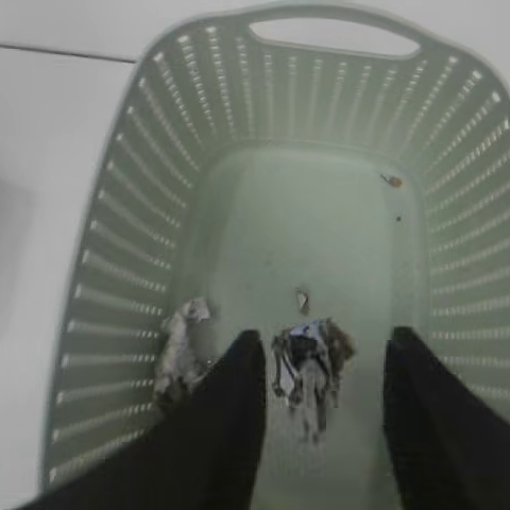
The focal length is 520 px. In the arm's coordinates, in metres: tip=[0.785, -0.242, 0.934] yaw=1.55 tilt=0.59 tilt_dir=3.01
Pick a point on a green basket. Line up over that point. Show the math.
Green basket: pixel (470, 223)
Spot straight below the gripper: (298, 330)
Offset right in the image ≈ 0.075 m
Offset up in the image ≈ 0.047 m
Image right, in the arm's axes = (cos(yaw), sin(yaw)) = (cos(1.55), sin(1.55)) = (0.021, 1.000)
Image up, in the arm's axes = (-sin(yaw), cos(yaw)) = (-1.000, 0.021)
Move = offset right · image right + offset up · image up = 0.075 · (0.021, 1.000) + 0.047 · (-1.000, 0.021) = (-0.045, 0.076) m
New position = tip + move = (0.785, -0.242) + (-0.045, 0.076) = (0.740, -0.166) m
Distance to move = √((-0.045)² + 0.076²) = 0.088 m
Lined up before moving (within 0.02 m)? 0.088 ≥ 0.02, so no
